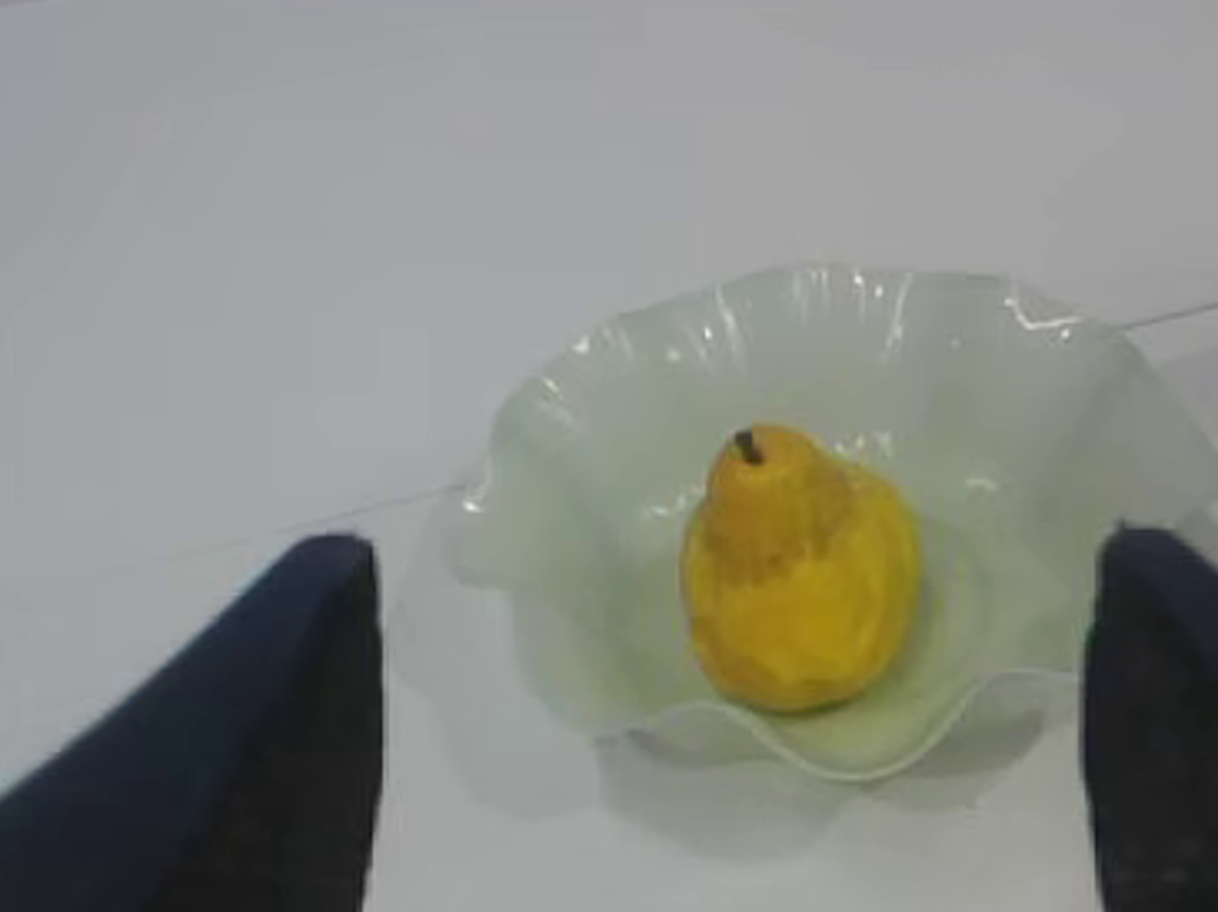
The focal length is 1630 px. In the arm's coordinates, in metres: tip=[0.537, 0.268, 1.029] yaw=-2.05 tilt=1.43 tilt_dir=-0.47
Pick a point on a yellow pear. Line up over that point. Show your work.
Yellow pear: at (800, 540)
Going straight down, the gripper lands: below the image
Offset right in the image ≈ 0.009 m
Offset up in the image ≈ 0.248 m
Image right, in the arm's axes = (cos(yaw), sin(yaw)) = (cos(-2.05), sin(-2.05)) = (-0.461, -0.887)
Image up, in the arm's axes = (-sin(yaw), cos(yaw)) = (0.887, -0.461)
Move = offset right × image right + offset up × image up = 0.009 × (-0.461, -0.887) + 0.248 × (0.887, -0.461) = (0.216, -0.122) m
Goal = tip + move = (0.537, 0.268) + (0.216, -0.122) = (0.753, 0.146) m
Distance to move = √(0.216² + (-0.122)²) = 0.248 m
Lined up before moving (within 0.02 m)? 0.248 ≥ 0.02, so no
